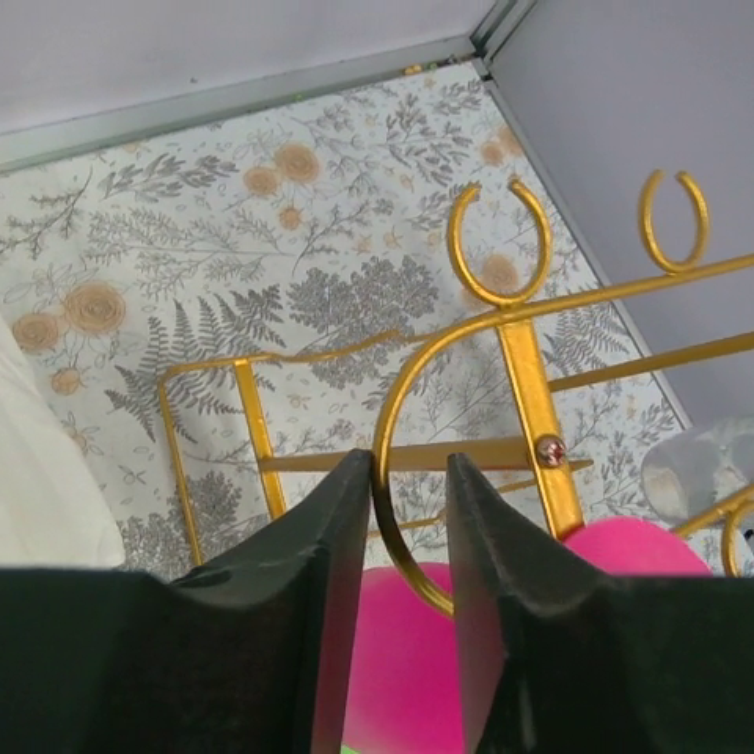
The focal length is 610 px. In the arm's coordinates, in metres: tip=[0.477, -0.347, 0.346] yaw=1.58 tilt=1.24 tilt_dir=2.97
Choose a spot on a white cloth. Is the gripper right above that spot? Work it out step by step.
White cloth: at (5, 494)
Where the gripper would land: (187, 544)
Offset right in the picture ≈ -0.111 m
Offset up in the picture ≈ 0.023 m
Picture right, in the arm's axes = (cos(yaw), sin(yaw)) = (cos(1.58), sin(1.58)) = (-0.009, 1.000)
Picture up, in the arm's axes = (-sin(yaw), cos(yaw)) = (-1.000, -0.009)
Move = offset right × picture right + offset up × picture up = -0.111 × (-0.009, 1.000) + 0.023 × (-1.000, -0.009) = (-0.022, -0.111) m
Target = tip + move = (0.477, -0.347) + (-0.022, -0.111) = (0.455, -0.458) m
Length of the move = √((-0.022)² + (-0.111)²) = 0.113 m
Lined up (within 0.02 m)? 0.113 ≥ 0.02, so no
